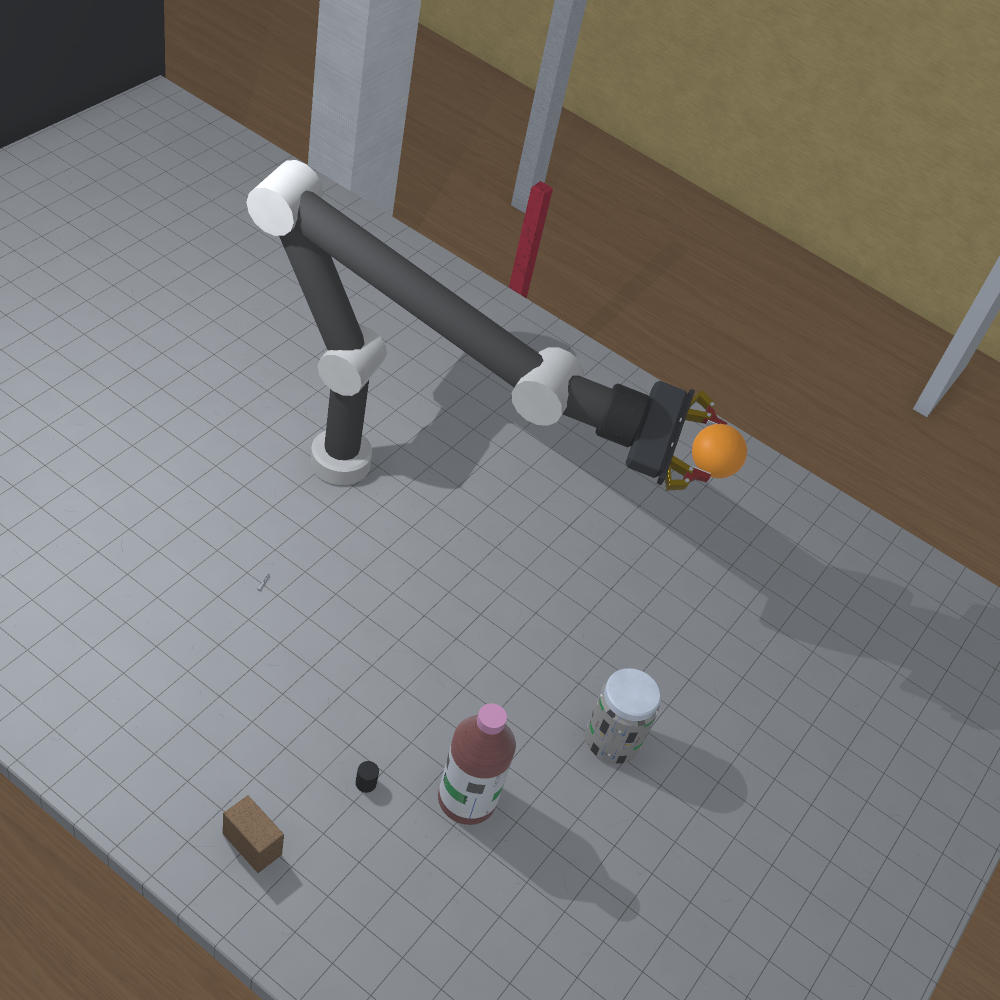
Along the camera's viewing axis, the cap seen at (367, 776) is five feet out.
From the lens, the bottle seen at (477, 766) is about five feet away.
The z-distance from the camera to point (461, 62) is fourteen feet.
